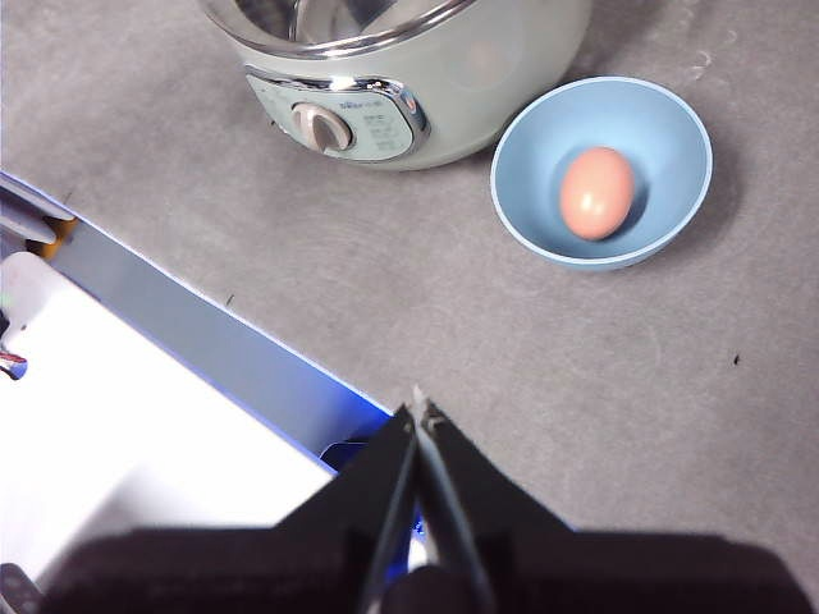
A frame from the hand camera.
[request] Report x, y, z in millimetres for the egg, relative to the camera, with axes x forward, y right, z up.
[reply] [345, 107, 74]
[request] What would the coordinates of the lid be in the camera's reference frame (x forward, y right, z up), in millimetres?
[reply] [404, -90, 193]
